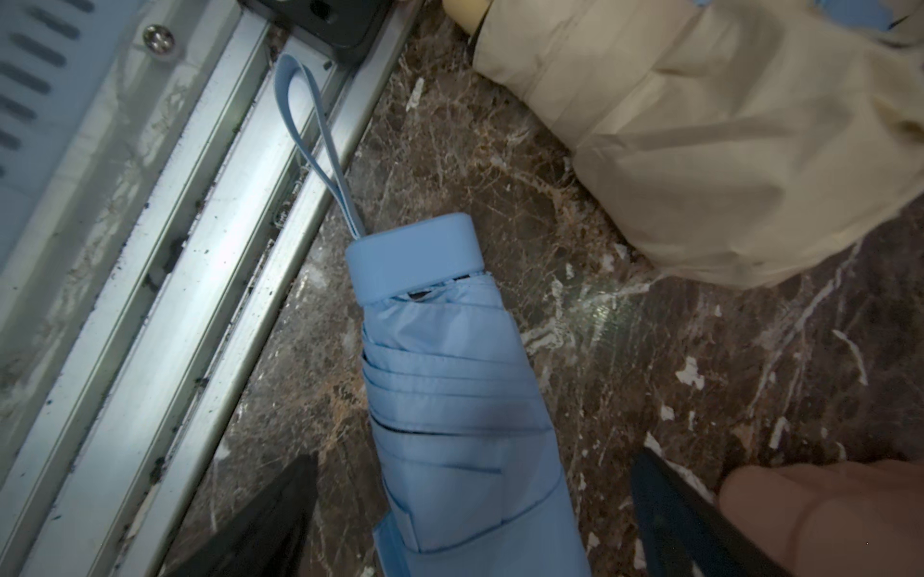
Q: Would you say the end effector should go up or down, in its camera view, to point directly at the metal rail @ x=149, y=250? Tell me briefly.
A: Should be up.
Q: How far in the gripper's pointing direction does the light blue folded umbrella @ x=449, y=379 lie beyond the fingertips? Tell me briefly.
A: The light blue folded umbrella @ x=449, y=379 is 33 millimeters ahead.
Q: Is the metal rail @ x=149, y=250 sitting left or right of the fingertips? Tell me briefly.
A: Left, as far as I can tell.
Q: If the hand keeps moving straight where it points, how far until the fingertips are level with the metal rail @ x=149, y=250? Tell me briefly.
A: 61 millimeters or so.
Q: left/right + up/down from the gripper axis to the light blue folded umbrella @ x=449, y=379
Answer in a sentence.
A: Move 9 millimeters left and 6 millimeters up to align with the light blue folded umbrella @ x=449, y=379.
